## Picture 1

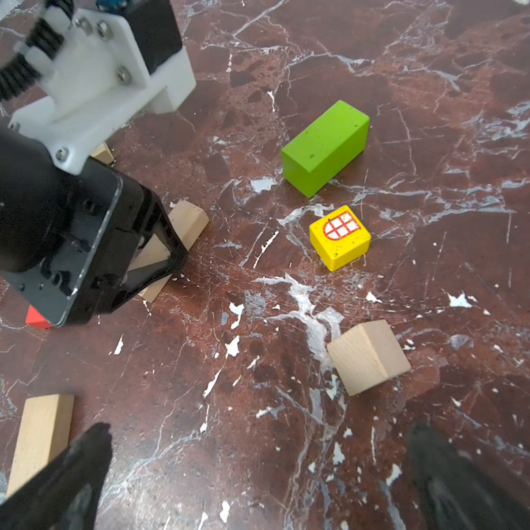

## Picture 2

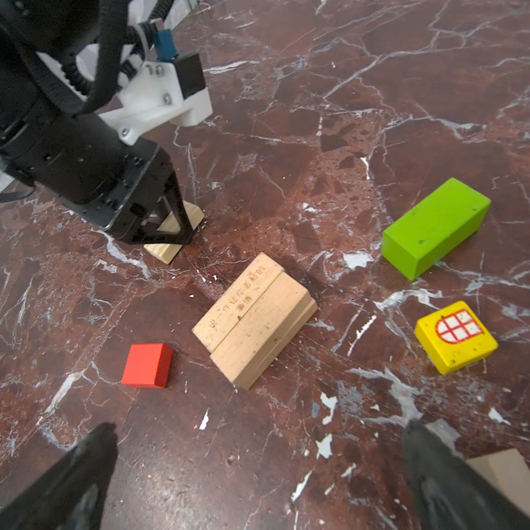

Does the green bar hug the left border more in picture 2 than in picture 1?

no

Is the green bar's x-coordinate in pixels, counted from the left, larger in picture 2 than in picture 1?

yes

